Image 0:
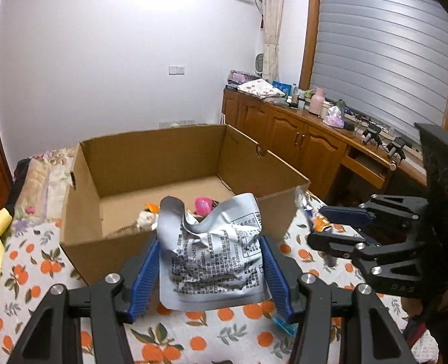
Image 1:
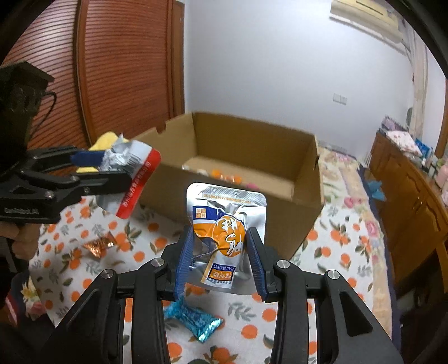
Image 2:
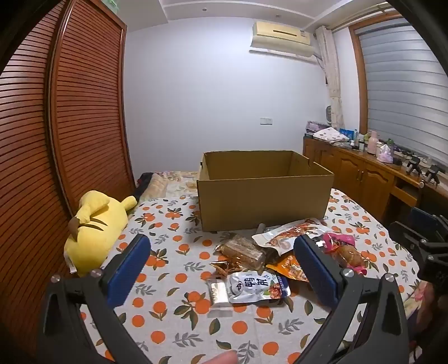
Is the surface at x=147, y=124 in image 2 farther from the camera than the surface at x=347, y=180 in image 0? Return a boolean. True
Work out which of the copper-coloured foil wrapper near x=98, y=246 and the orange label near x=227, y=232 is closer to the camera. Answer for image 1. The orange label
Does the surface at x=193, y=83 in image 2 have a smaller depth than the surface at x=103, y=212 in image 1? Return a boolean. False
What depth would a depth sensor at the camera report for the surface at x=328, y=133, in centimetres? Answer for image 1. Approximately 167.3 cm
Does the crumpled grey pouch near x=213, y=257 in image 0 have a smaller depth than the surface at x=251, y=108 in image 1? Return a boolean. True
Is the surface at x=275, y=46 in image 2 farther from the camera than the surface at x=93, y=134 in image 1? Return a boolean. True
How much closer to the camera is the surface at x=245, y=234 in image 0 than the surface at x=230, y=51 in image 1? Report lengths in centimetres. 145.6 cm
